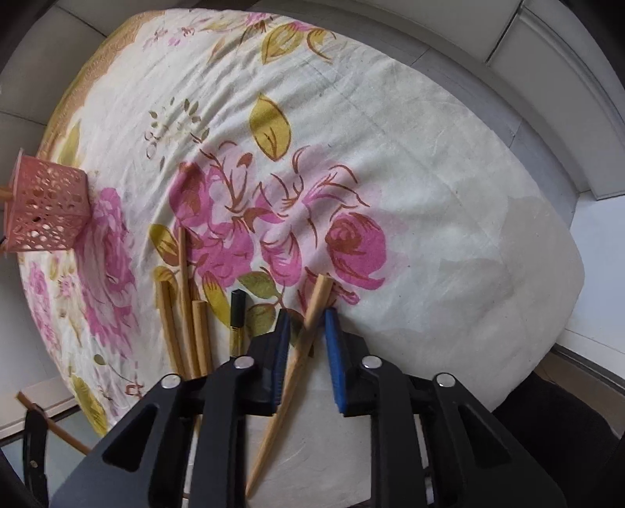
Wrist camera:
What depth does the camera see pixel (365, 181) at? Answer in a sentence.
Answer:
In this image, the depth of pixel (365, 181) is roughly 11.8 centimetres.
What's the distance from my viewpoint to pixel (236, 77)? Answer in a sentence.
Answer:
Pixel (236, 77) lies at roughly 13.2 centimetres from the camera.
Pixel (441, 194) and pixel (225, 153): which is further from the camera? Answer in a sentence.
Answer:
Out of pixel (441, 194) and pixel (225, 153), the one further from the camera is pixel (225, 153).
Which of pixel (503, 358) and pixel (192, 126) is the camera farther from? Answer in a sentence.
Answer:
Of the pair pixel (503, 358) and pixel (192, 126), the one farther out is pixel (192, 126).
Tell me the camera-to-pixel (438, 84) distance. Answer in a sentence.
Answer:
In camera coordinates, pixel (438, 84) has a depth of 10.7 centimetres.
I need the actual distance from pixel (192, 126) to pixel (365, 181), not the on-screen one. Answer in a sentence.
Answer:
The distance from pixel (192, 126) to pixel (365, 181) is 12.7 centimetres.
